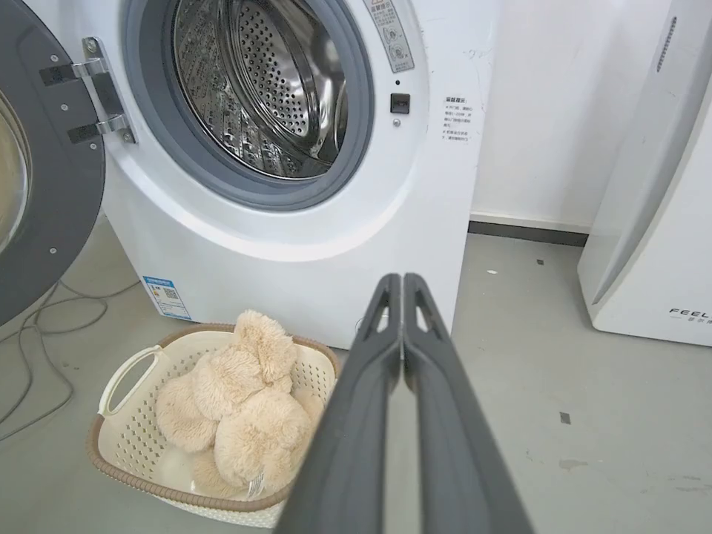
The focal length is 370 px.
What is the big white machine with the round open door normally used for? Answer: Washing clothes
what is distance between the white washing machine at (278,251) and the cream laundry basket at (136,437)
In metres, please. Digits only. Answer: 0.330
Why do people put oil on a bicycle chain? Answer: Oil reduces friction and helps keep the chain from rusting.
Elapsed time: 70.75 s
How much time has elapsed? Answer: The elapsed time is 70.75 s.
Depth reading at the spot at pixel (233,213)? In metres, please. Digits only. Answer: 0.600
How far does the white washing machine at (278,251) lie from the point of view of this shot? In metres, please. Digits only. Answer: 0.610
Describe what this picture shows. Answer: A gripper reaches over a grey floor near an open white front-loading machine and a cream basket with a fluffy beige plush item in it.
